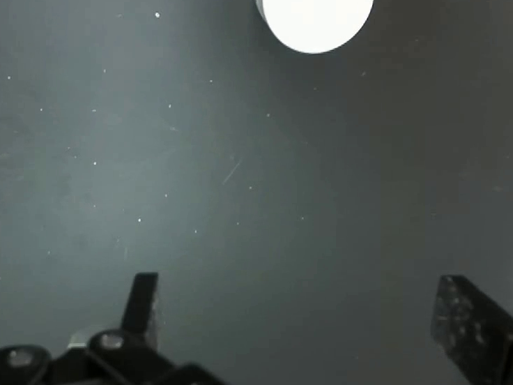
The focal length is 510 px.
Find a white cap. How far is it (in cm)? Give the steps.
Position in the image: (315, 10)
Endpoints: (263, 16), (368, 16)
Size in pixels = 368 − 263 = 105 px
Physical size ≈ 5.3 cm
Distance = focal length × physical size ÷ size in pixels = 510 × 5.3 ÷ 105 = 25.7 cm
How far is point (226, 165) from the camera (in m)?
0.384
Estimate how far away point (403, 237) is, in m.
0.413
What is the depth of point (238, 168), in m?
0.385
